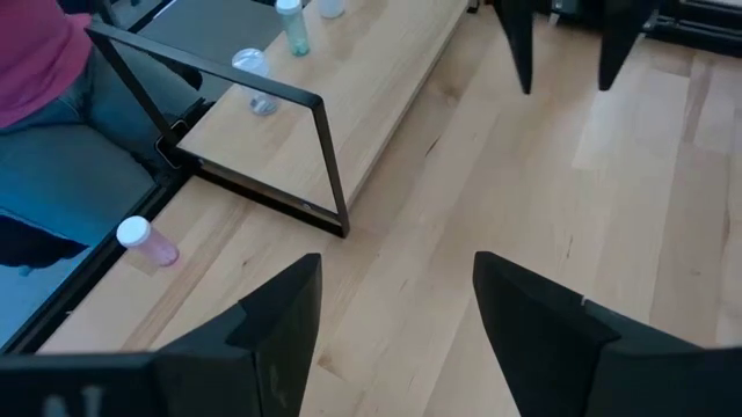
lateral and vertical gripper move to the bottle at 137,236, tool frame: 21.6 cm left; 8.2 cm down.
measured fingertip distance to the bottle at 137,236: 30.3 cm.
